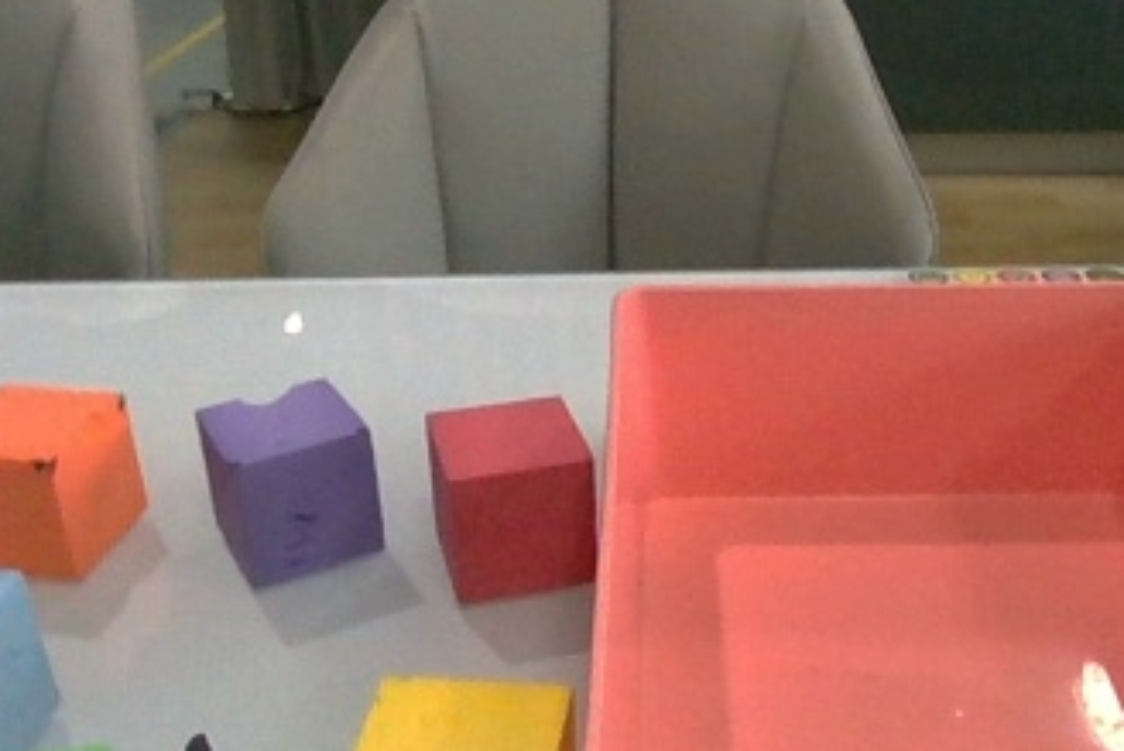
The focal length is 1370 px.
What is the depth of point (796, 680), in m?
0.52
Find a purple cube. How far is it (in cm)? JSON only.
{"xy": [292, 485], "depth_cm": 56.5}
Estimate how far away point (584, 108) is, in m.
1.04
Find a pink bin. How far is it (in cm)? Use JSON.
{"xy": [1009, 618], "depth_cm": 55.3}
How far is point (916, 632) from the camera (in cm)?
54.6
